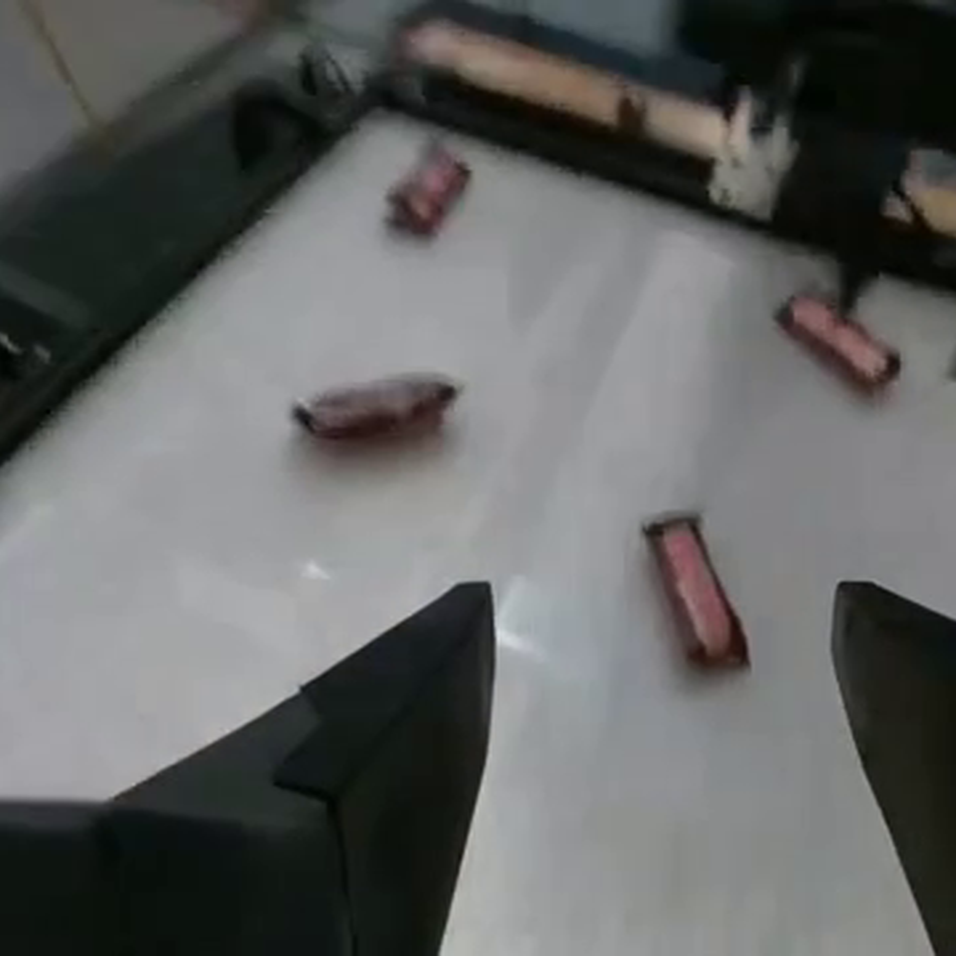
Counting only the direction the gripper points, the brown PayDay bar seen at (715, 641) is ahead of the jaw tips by 27.1 centimetres.
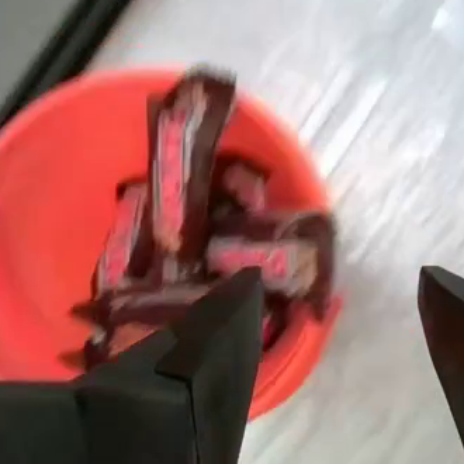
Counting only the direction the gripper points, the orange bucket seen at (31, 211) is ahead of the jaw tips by 9.2 centimetres.
